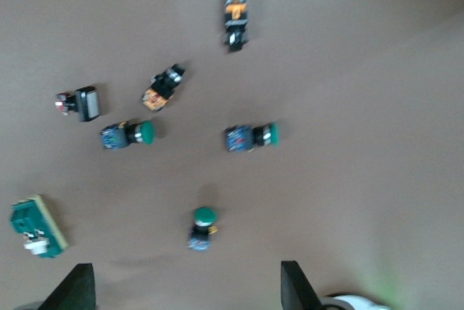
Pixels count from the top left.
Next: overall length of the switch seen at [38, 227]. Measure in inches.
about 5 inches
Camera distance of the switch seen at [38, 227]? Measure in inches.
about 22 inches
